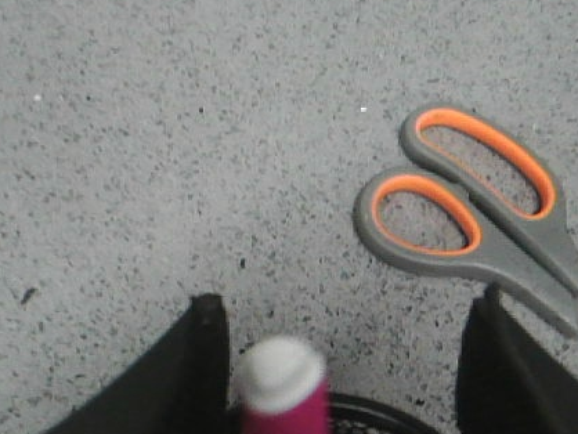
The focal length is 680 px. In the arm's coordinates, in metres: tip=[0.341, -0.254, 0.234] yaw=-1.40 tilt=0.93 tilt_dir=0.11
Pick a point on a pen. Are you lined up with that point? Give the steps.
Pen: at (284, 429)
Going straight down, the gripper lands at: (338, 370)
Error right in the picture ≈ -0.010 m
Error up in the picture ≈ -0.010 m
Picture right, in the arm's axes = (cos(yaw), sin(yaw)) = (cos(-1.40), sin(-1.40)) = (0.170, -0.985)
Picture up, in the arm's axes = (-sin(yaw), cos(yaw)) = (0.985, 0.170)
Move = error right × picture right + error up × picture up = -0.010 × (0.170, -0.985) + (-0.010) × (0.985, 0.170) = (-0.012, 0.008) m
New position = tip + move = (0.341, -0.254) + (-0.012, 0.008) = (0.329, -0.246) m
Length of the move = √((-0.012)² + 0.008²) = 0.014 m
Lined up (within 0.02 m)? 0.014 < 0.02, so yes
